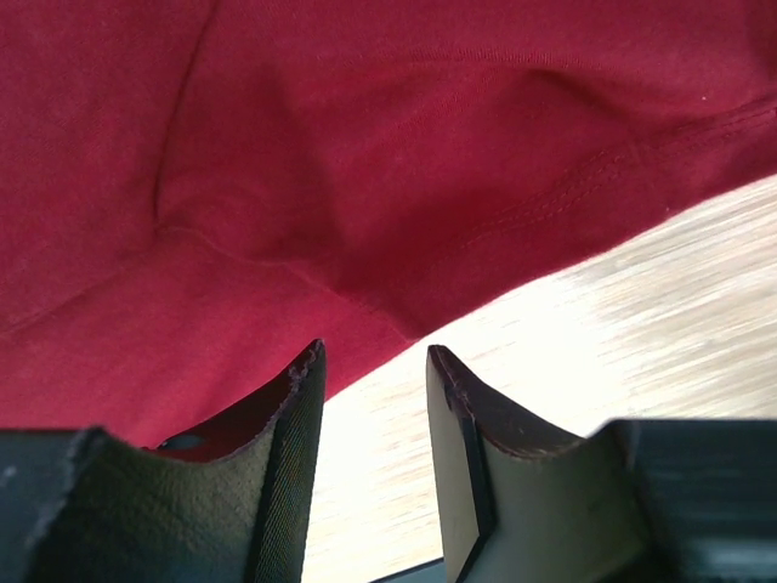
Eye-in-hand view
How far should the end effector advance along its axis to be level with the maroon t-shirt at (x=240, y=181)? That'd be 2.4 cm.
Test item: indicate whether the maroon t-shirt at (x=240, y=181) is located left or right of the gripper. Left!
